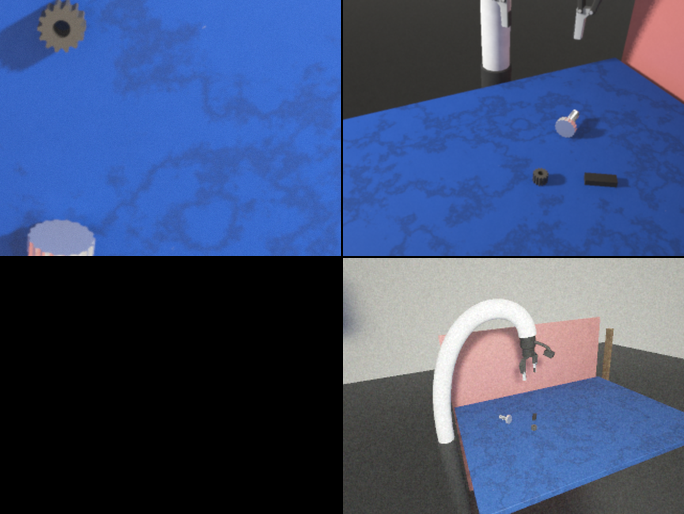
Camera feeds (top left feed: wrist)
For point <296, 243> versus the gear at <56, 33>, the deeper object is point <296, 243>.
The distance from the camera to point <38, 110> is 42.6 centimetres.
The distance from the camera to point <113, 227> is 46.7 centimetres.
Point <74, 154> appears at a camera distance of 44.1 centimetres.
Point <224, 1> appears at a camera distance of 41.2 centimetres.
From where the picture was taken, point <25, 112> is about 42.5 centimetres away.
